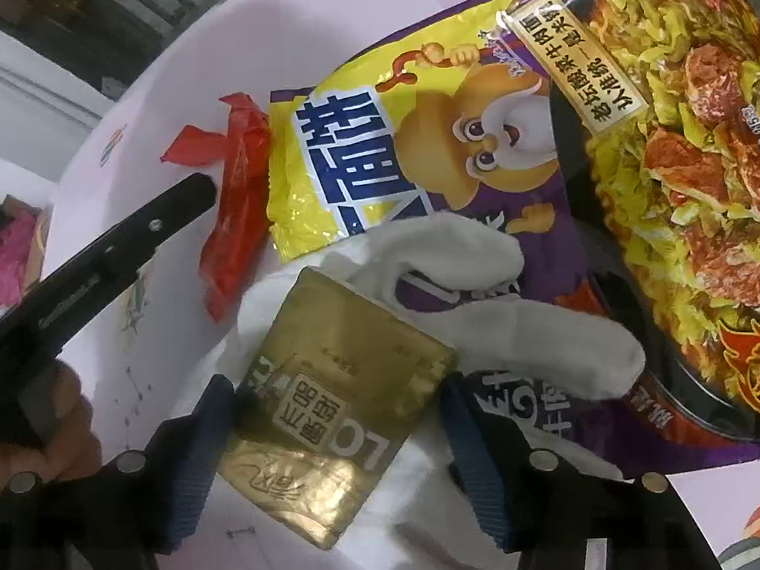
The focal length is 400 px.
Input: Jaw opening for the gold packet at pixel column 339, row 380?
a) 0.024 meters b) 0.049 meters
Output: b) 0.049 meters
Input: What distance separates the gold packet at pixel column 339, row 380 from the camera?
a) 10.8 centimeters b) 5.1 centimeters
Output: a) 10.8 centimeters
